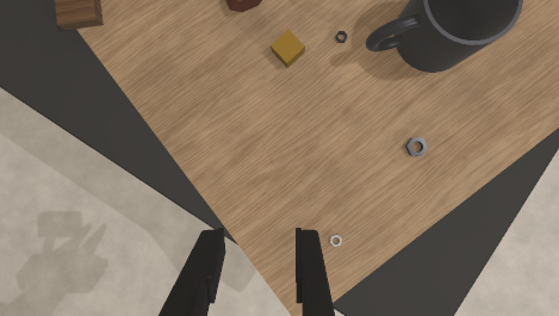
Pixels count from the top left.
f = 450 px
Where along the depth axis is the nut at column 421, row 143, counting from the camera, in m? Answer in a sentence.
That's 0.400 m.
Tell me: the block at column 287, row 48 or the spot at column 91, row 270, which is nearer the camera? Tell me briefly.
Going with the block at column 287, row 48.
what is distance of the mug at column 459, row 5 to the camera
I need it in m. Answer in a sentence.
That's 0.395 m.
From the camera, how far is the spot at column 12, row 11, in m? Tell me briefly.
Roughly 0.423 m from the viewpoint.
